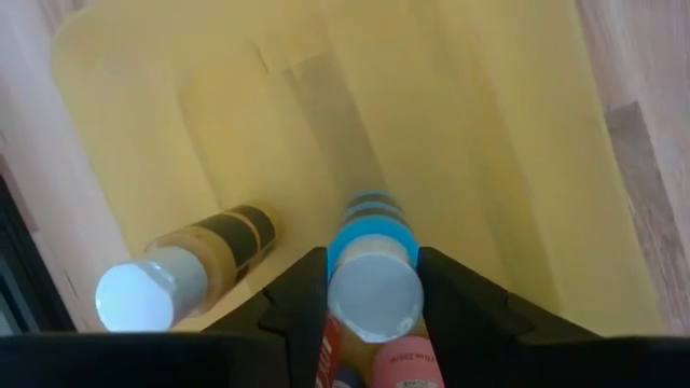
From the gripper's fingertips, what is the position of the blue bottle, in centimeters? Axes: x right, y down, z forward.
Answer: [-0.3, 0.1, -1.6]
